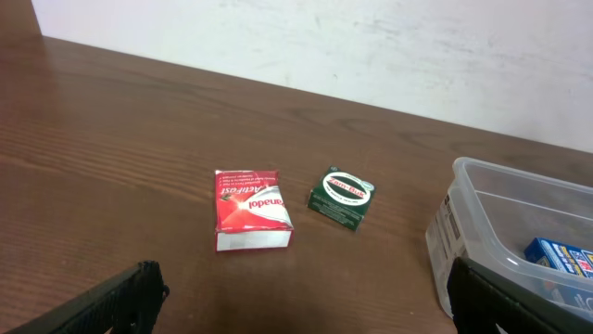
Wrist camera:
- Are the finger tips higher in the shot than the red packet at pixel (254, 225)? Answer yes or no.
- No.
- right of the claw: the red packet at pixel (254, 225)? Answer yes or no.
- no
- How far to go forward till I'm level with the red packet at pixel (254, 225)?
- 146 millimeters.
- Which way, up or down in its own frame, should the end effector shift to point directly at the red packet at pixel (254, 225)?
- Down.
